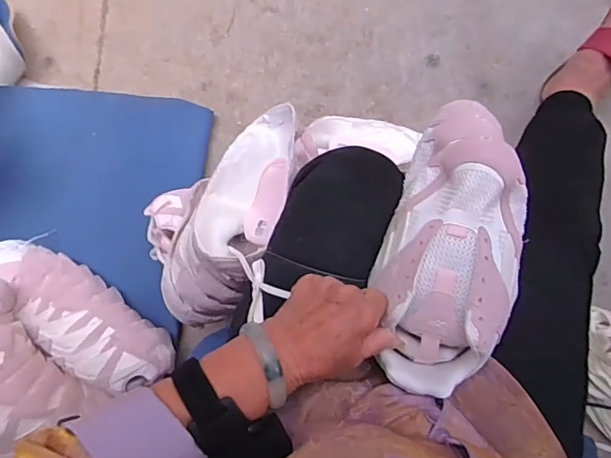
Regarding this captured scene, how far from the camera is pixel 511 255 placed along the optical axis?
41.2 centimetres

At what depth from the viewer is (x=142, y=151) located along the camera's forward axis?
3.164ft

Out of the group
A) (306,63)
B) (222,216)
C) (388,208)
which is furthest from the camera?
(306,63)

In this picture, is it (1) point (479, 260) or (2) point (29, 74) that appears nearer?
(1) point (479, 260)

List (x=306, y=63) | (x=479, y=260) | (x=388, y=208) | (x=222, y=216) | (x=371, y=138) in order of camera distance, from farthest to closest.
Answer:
(x=306, y=63)
(x=371, y=138)
(x=222, y=216)
(x=388, y=208)
(x=479, y=260)

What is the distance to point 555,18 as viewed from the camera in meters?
0.801

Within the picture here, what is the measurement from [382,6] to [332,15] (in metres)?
0.090

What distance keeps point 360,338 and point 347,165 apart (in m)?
0.182

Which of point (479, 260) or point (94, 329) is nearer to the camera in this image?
point (479, 260)

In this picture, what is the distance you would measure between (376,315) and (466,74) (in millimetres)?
604

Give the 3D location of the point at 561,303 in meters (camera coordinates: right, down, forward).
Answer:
(0.245, 0.072, 0.455)

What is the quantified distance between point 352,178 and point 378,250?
77 millimetres

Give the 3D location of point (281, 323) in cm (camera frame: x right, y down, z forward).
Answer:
(-1.8, 7.3, 37.1)

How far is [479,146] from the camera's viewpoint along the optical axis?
0.410 metres

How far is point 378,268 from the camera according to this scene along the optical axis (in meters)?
0.442

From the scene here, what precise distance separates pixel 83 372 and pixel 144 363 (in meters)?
0.101

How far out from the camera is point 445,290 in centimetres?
39.7

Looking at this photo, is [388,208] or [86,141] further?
[86,141]

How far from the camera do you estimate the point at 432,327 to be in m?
0.402

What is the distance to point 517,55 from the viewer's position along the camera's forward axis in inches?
31.94

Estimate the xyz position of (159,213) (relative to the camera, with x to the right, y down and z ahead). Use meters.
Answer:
(-0.222, -0.024, 0.739)

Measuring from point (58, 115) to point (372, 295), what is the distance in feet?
2.582

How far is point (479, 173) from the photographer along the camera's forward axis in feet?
1.293
